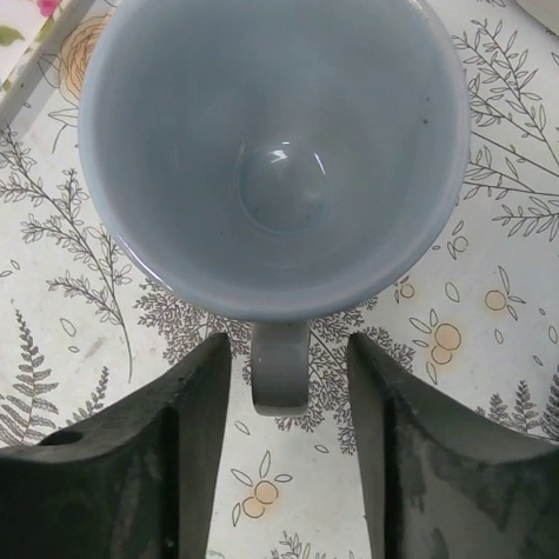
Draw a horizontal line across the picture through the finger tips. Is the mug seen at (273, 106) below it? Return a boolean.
False.
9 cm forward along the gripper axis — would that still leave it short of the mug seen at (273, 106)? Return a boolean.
false
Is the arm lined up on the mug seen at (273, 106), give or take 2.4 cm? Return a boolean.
false
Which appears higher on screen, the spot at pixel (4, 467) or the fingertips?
In the picture, the fingertips appear higher than the spot at pixel (4, 467).
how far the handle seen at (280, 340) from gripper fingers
2.1 cm from the fingertips.
